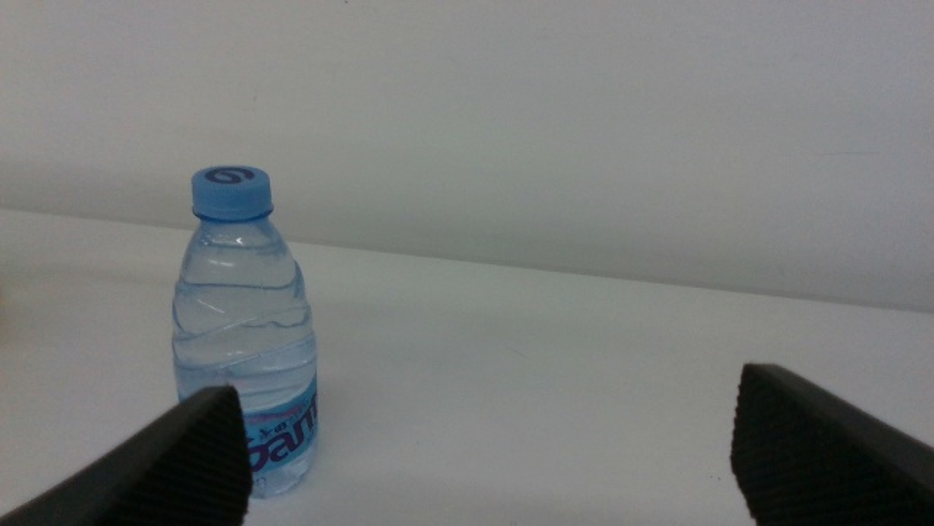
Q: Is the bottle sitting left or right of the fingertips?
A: Left.
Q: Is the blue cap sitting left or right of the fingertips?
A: Left.
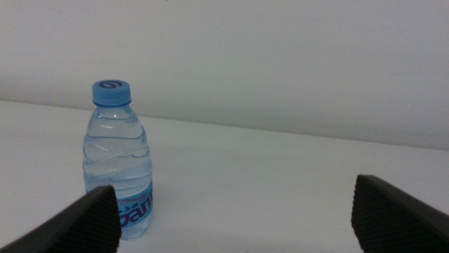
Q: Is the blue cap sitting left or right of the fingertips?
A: Left.
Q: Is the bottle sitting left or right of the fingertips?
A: Left.
